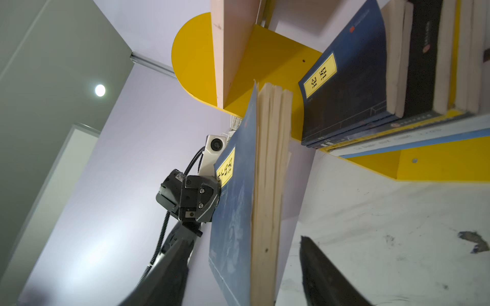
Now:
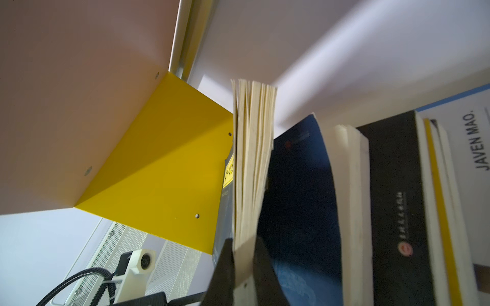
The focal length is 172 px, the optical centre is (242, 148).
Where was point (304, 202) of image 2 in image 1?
[363, 55]
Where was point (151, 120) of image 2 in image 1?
[251, 57]
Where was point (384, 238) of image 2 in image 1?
[416, 52]
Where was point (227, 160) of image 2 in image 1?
[304, 77]
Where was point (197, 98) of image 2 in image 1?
[277, 38]
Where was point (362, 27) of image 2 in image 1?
out of view
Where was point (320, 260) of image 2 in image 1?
[373, 76]
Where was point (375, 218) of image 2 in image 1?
[411, 46]
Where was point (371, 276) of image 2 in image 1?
[405, 74]
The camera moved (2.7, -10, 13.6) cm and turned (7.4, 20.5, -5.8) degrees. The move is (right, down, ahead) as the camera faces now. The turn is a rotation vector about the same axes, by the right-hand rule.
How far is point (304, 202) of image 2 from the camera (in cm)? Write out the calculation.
In image 1: (363, 55)
Lens distortion: small, but non-square pixels can throw off triangulation
Depth ~ 12.3 cm
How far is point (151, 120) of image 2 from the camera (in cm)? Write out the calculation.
In image 1: (251, 57)
Lens distortion: small, but non-square pixels can throw off triangulation
Depth ~ 23.6 cm
